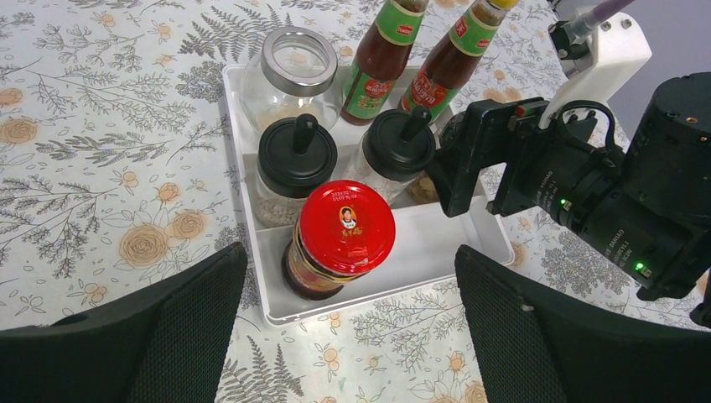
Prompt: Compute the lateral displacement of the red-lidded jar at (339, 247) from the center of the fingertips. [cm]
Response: 0.9 cm left

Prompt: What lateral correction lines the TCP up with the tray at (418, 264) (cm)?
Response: 6.9 cm right

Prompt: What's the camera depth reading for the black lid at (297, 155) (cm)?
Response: ~27.4 cm

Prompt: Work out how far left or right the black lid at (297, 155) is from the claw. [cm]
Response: 4.4 cm left

